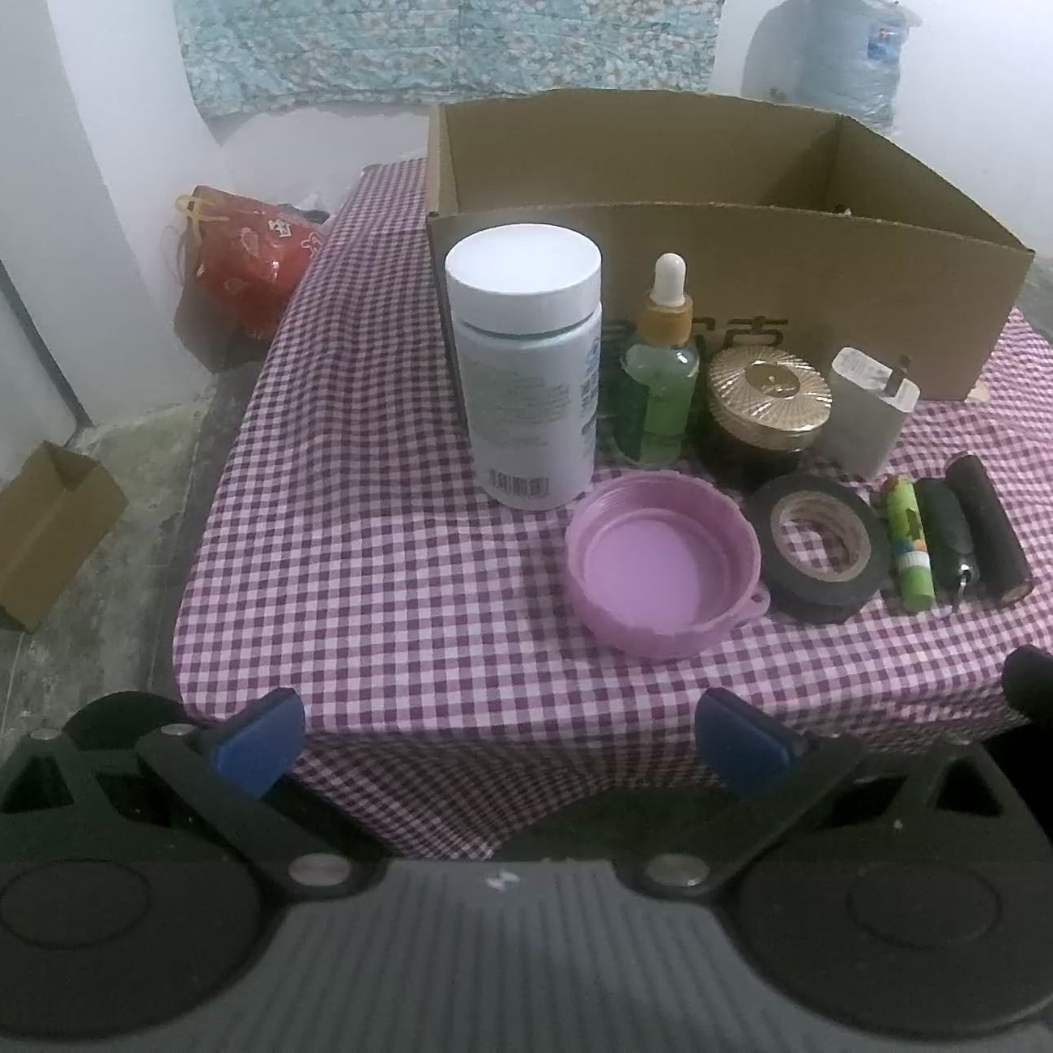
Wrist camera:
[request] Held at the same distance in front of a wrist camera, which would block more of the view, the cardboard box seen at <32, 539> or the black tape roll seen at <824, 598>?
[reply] The cardboard box.
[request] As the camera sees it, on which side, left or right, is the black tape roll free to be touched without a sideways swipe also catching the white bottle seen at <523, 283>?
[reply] Right.
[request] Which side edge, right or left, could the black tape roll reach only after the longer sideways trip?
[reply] Left.
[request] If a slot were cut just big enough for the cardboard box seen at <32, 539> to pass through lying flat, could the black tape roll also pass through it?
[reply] Yes.
